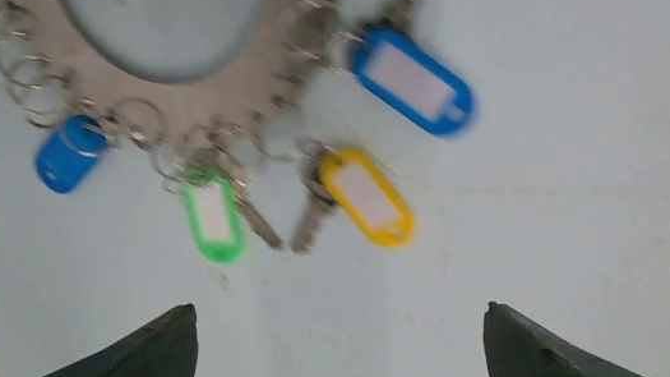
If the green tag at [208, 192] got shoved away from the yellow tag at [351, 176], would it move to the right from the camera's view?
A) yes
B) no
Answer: B)
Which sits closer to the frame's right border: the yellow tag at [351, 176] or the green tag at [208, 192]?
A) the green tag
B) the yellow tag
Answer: B)
